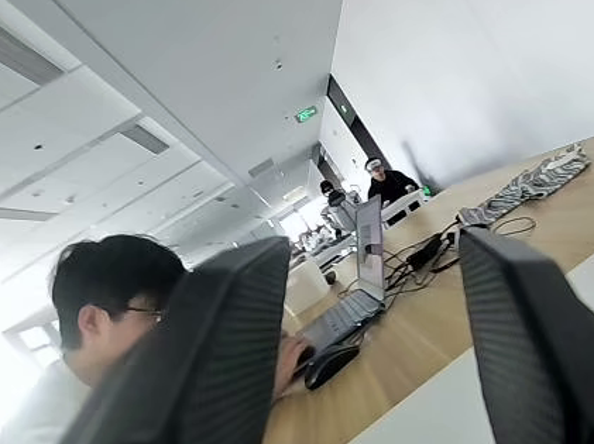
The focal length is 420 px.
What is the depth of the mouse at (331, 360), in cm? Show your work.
True size: about 10.8 cm
Endpoints: (304, 384), (349, 345)
Apparent size = sqrt((349 - 304)^2 + (384 - 345)^2) = 60 px
Depth = focal length * true size / apparent size = 420 * 10.8 / 60 = 75.6 cm
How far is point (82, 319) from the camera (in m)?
0.728
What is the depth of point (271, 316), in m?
0.084
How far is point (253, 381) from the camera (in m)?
0.073
